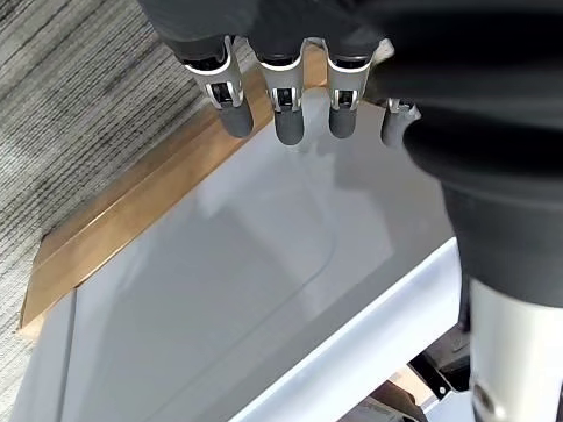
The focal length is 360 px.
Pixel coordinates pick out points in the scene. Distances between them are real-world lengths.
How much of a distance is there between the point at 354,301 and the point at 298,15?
0.121 metres

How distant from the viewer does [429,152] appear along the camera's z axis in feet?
0.206

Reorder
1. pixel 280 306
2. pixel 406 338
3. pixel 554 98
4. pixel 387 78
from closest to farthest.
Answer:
pixel 554 98 → pixel 387 78 → pixel 406 338 → pixel 280 306

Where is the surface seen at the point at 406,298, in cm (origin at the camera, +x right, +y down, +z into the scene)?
(5.3, 3.7, 14.9)

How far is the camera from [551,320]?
60mm

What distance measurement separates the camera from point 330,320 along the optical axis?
0.162 m

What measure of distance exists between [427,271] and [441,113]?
10.6cm

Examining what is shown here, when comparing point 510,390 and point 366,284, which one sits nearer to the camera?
point 510,390

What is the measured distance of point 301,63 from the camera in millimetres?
125

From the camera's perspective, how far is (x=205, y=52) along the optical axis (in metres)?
0.100

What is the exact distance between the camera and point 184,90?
0.461 meters

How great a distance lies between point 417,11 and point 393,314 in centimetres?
12.4

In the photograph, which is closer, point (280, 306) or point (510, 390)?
point (510, 390)

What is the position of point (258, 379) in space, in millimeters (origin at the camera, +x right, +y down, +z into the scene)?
(-10, 77, 168)

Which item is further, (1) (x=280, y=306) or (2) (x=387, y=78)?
(1) (x=280, y=306)

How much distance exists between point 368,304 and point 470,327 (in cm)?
8.0

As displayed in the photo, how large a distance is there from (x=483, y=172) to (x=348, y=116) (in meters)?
0.106

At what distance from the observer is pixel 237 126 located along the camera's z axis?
0.158 m

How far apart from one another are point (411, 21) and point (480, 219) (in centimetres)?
3.4

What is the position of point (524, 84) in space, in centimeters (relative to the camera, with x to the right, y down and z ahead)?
(3.2, -1.7, 4.6)

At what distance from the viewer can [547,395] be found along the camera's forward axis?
6.7 cm

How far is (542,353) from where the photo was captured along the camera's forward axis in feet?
0.208

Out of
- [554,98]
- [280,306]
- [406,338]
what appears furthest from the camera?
[280,306]
